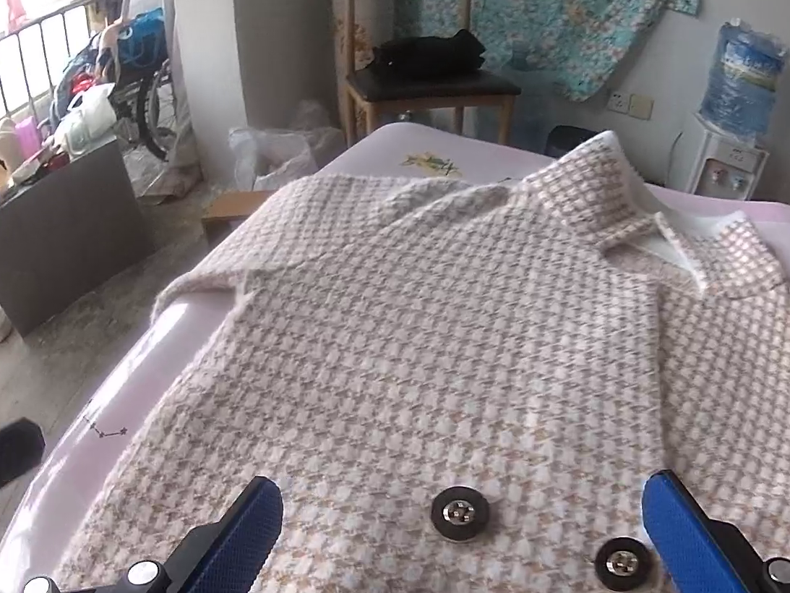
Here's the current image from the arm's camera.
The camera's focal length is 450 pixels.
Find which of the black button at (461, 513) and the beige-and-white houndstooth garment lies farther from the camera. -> The beige-and-white houndstooth garment.
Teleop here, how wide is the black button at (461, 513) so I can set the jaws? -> ~2.8 cm.
